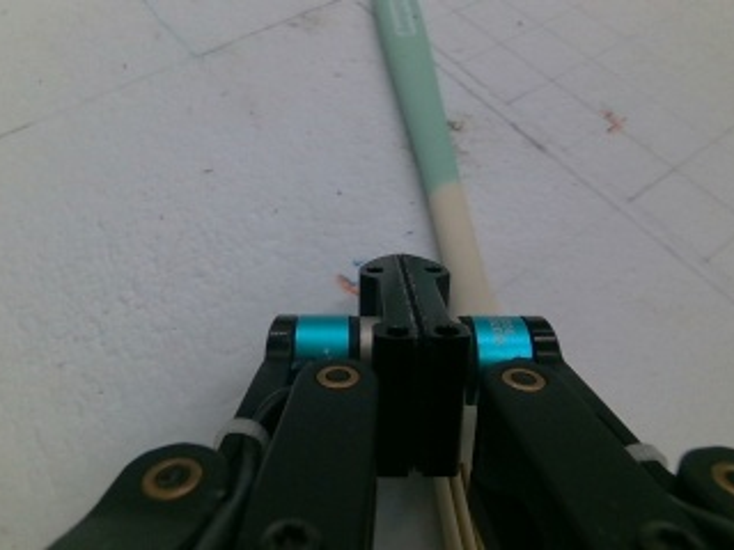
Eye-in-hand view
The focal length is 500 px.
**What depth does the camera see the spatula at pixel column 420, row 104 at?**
It's roughly 15.5 cm from the lens.

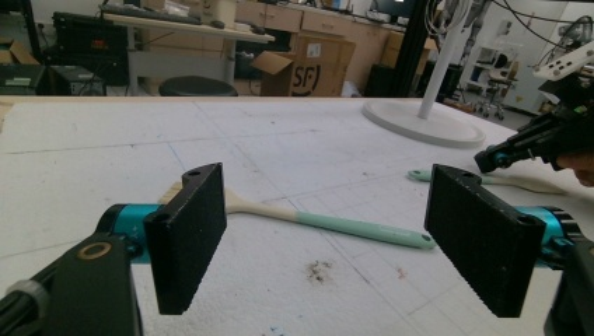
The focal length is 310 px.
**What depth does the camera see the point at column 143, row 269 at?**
It's roughly 16.8 cm from the lens.

